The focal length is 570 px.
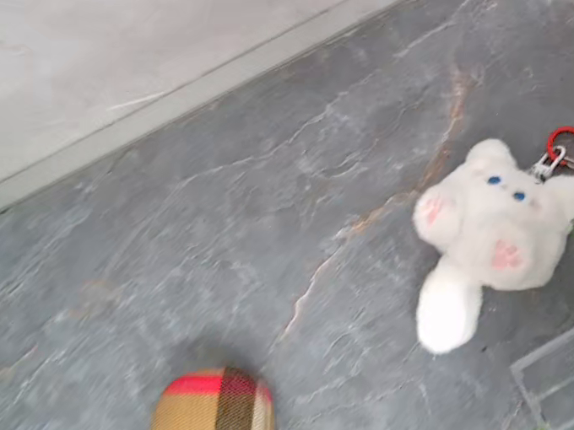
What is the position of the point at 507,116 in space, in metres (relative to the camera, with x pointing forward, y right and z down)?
(0.310, 0.129, -0.054)

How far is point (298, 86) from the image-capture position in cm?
37.0

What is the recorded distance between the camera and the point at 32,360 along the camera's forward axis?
38.7 centimetres

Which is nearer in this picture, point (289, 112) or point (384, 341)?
point (384, 341)

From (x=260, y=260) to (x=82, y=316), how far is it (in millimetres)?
119

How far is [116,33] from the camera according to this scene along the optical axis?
380mm

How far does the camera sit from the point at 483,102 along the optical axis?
1.043 ft

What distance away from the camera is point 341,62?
362mm

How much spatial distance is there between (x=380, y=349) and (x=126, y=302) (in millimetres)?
162

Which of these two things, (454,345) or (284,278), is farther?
(284,278)

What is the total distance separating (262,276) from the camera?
0.34m

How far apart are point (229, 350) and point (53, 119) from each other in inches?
8.01

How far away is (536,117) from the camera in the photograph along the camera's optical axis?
0.30 meters

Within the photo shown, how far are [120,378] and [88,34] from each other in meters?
0.20

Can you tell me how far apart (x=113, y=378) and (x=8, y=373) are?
0.07m

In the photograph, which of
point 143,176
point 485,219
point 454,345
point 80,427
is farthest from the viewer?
point 143,176

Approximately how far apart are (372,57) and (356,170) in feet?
0.23

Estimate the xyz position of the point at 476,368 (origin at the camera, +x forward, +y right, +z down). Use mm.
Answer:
(280, 99, 75)

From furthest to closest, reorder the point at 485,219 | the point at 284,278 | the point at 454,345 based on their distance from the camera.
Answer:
the point at 284,278, the point at 454,345, the point at 485,219

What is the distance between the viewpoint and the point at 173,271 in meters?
0.37

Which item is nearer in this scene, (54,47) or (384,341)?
(384,341)

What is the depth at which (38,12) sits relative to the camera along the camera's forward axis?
1.168 feet

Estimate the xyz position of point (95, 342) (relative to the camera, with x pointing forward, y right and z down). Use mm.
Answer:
(373, -109, 72)
